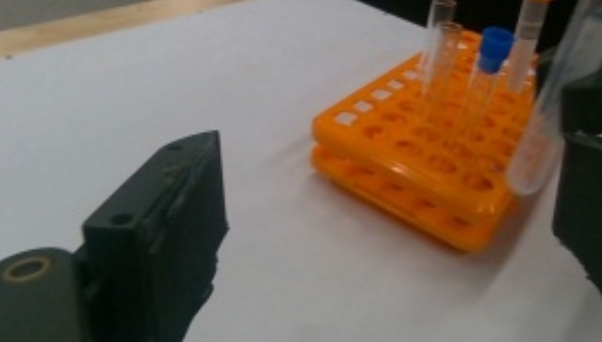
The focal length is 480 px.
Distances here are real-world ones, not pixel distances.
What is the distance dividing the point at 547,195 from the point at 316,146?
17.4cm

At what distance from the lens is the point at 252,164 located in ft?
1.11

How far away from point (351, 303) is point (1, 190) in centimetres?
21.6

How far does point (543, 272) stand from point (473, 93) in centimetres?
11.9

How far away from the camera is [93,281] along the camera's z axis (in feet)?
0.23

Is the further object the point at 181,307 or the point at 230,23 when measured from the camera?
the point at 230,23

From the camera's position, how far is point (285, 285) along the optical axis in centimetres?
25.7

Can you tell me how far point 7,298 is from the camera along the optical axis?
0.06 m

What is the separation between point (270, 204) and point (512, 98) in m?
0.20

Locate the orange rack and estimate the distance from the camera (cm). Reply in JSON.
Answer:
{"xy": [426, 164], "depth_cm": 27.1}

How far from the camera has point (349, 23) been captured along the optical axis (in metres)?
0.56

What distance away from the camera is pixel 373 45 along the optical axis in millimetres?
517

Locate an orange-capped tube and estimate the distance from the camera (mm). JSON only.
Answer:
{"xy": [530, 27], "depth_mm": 318}

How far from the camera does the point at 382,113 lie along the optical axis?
31.2 centimetres

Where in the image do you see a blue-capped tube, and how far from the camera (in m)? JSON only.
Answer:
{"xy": [490, 71], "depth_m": 0.235}

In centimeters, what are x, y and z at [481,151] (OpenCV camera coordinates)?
(11.1, -1.2, 28.5)

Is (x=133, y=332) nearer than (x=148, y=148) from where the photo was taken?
Yes

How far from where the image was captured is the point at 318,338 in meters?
0.23

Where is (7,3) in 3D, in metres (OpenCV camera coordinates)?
(-1.127, -0.650, 1.918)

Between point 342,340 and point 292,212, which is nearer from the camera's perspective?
point 342,340
